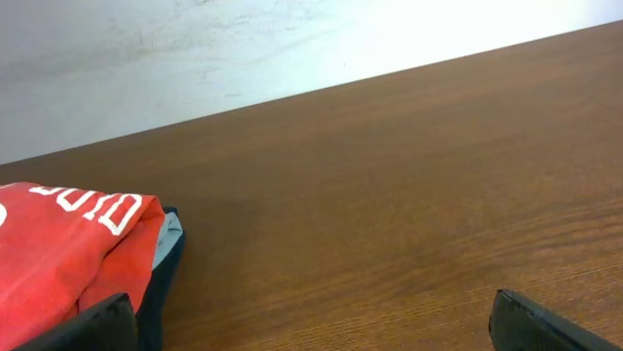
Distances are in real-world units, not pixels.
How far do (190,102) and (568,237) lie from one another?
0.538 meters

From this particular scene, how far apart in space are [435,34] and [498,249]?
42.3 centimetres

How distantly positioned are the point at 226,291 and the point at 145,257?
81 millimetres

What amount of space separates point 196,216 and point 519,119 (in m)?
0.394

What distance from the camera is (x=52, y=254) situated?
0.211 meters

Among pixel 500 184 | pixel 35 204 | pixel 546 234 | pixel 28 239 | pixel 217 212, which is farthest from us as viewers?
pixel 217 212

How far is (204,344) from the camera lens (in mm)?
273

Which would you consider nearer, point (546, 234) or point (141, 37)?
point (546, 234)

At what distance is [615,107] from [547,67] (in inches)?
5.44

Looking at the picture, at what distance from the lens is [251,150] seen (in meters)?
0.495

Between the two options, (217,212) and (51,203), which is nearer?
(51,203)

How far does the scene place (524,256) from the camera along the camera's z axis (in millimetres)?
283

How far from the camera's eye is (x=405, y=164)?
406 millimetres

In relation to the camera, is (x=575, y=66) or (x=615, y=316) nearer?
(x=615, y=316)

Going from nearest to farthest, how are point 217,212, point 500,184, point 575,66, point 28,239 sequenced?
1. point 28,239
2. point 500,184
3. point 217,212
4. point 575,66

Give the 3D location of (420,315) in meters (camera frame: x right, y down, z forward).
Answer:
(0.078, 0.100, 0.260)

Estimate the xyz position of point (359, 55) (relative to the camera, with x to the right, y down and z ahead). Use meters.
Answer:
(0.078, -0.195, 0.599)

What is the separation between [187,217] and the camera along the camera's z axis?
0.402m

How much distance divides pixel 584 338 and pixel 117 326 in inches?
3.91

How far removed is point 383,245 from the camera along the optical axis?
0.319 m

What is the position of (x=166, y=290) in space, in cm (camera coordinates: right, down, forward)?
(-12.6, 10.0, 31.7)

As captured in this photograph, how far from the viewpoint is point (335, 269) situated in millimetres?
307

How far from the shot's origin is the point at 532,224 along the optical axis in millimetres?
307
